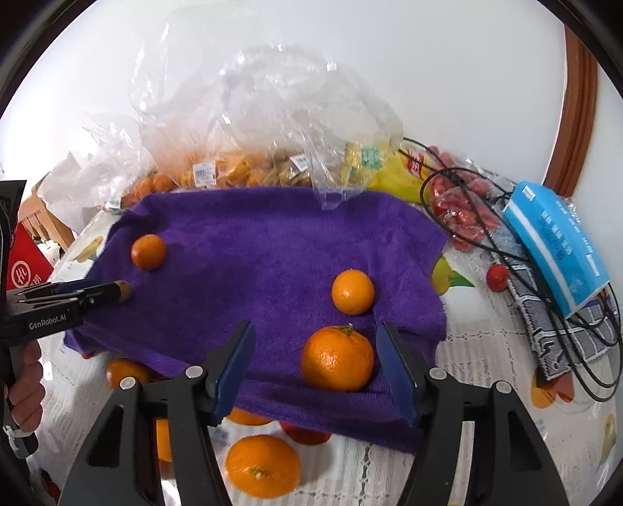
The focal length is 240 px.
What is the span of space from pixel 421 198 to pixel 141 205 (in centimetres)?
35.5

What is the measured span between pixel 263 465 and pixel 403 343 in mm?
92

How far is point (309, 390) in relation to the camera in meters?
0.115

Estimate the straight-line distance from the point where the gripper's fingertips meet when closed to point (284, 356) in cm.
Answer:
5.0

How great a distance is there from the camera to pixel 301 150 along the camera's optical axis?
0.299 metres

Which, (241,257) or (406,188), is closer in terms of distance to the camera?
(241,257)

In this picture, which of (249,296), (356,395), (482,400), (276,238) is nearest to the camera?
(482,400)

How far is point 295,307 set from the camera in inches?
7.50

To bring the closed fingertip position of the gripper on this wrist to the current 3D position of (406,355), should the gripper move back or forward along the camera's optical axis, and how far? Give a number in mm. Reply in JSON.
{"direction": "back", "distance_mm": 46}

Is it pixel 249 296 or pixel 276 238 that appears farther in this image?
pixel 276 238

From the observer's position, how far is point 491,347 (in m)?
0.152

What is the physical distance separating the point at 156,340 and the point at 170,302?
0.041 meters

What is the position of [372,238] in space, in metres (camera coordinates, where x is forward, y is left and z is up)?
(0.229, -0.055, 0.026)

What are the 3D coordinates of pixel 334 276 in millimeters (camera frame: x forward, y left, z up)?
(209, -16, -10)

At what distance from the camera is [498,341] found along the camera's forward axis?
0.507 feet

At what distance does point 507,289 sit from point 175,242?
0.376m

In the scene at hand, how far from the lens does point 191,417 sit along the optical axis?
5.2 cm

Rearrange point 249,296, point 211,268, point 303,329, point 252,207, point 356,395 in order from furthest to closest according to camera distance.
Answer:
point 252,207
point 211,268
point 249,296
point 303,329
point 356,395

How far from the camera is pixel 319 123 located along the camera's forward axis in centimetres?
25.6

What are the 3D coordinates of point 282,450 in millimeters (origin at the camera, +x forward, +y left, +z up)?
(99, 18, -99)

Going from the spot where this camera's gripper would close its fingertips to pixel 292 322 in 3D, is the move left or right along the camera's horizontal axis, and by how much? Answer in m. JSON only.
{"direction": "left", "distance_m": 0.020}

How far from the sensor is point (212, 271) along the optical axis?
0.219 m

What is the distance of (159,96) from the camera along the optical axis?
14.0 cm

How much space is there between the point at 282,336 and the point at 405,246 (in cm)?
12.0

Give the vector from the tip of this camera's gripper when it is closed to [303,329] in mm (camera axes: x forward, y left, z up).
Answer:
(47, 11, -13)

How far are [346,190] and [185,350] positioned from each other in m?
0.213

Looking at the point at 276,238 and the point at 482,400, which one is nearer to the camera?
the point at 482,400
